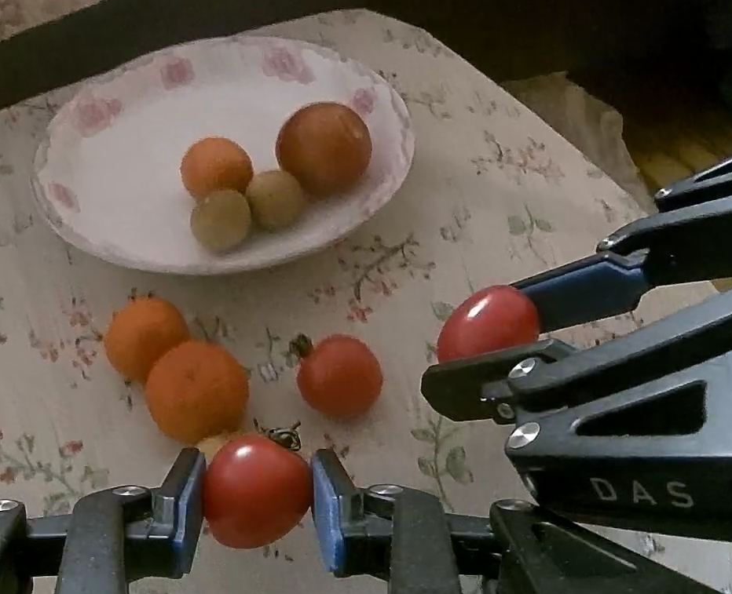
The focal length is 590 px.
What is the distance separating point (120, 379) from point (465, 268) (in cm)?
15.5

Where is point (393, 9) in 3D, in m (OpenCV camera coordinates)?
(0.030, -0.233, 0.439)

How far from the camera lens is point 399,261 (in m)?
0.26

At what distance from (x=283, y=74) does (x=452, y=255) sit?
0.483ft

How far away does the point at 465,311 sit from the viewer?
17.6cm

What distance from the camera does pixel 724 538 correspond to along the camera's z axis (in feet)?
0.24

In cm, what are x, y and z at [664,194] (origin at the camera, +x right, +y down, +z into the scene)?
(9.4, -3.2, 16.4)

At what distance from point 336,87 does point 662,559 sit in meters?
0.28

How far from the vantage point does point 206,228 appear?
236 millimetres

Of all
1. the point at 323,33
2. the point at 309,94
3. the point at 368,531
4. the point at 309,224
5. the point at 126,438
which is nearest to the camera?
the point at 368,531

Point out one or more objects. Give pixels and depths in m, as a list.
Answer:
- round tomato [258, 490]: 0.134 m

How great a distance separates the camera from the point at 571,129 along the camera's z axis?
775 mm

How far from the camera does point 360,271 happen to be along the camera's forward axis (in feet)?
0.85

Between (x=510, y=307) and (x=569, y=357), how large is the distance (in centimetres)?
5.3

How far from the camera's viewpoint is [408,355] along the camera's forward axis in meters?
0.23

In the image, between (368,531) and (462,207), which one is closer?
(368,531)

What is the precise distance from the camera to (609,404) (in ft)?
0.32

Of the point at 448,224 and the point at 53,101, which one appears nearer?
the point at 448,224
